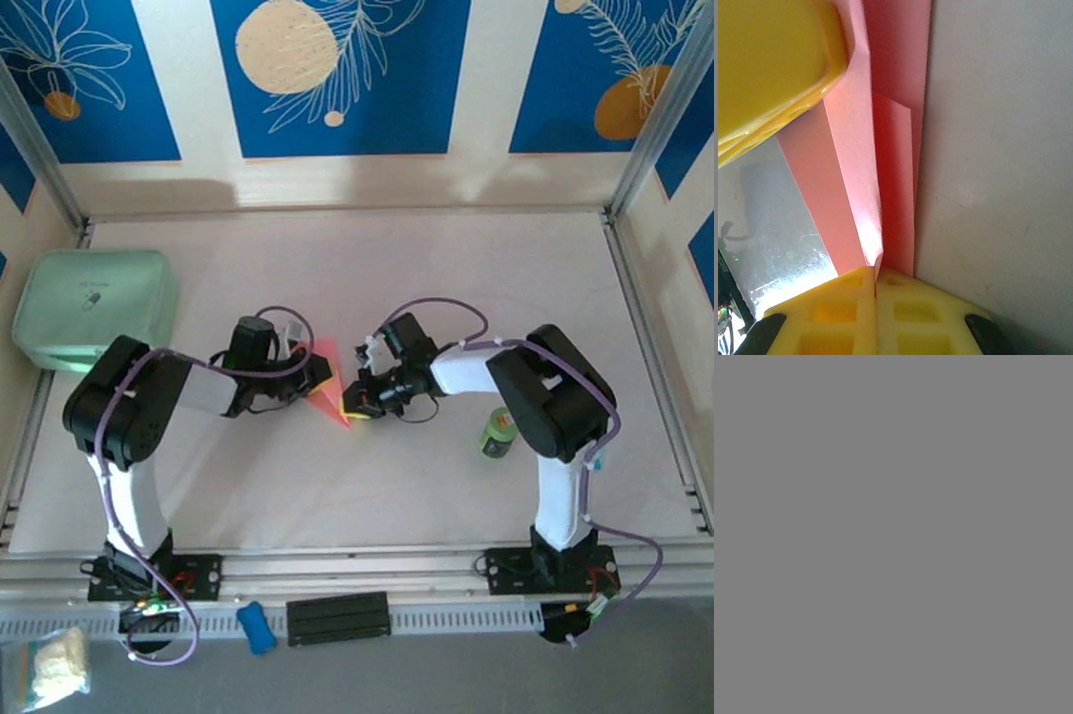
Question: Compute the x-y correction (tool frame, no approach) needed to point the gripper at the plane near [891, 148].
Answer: The end effector points straight at the plane near [891, 148] after shifting 4 mm to the right and 47 mm up.

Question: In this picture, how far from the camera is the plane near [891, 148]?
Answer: Judging by eye, the plane near [891, 148] is 71 mm from the camera.

